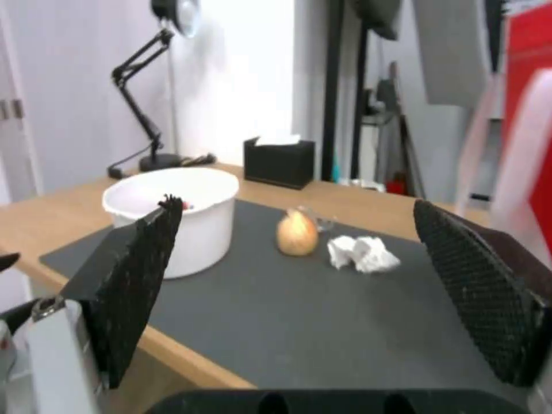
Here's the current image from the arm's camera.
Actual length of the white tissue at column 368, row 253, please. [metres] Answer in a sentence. The real-world length of the white tissue at column 368, row 253 comes to approximately 0.106 metres.
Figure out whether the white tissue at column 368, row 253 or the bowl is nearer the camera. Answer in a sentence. Depth-wise, of the bowl and the white tissue at column 368, row 253, the nearer is the white tissue.
